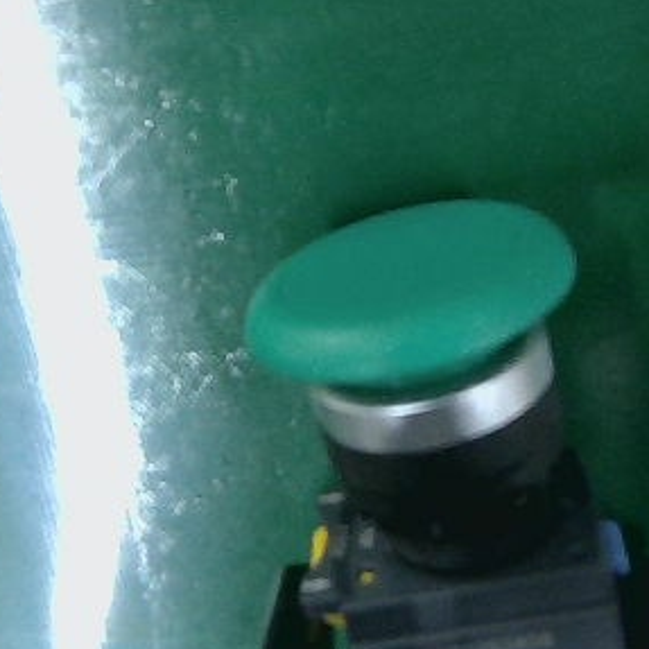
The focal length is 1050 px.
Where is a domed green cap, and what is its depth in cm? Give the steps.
Pixel: (408, 299)
Edge pixels: (250, 338), (572, 258)
Size in the image = sqrt((572 - 250)^2 + (338 - 258)^2) = 332 px
Physical size ≈ 3.8 cm
Depth = focal length * physical size / size in the image = 1050 * 3.8 / 332 = 12.0 cm
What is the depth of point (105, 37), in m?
0.131
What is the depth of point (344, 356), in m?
0.112
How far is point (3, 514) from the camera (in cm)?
15.6
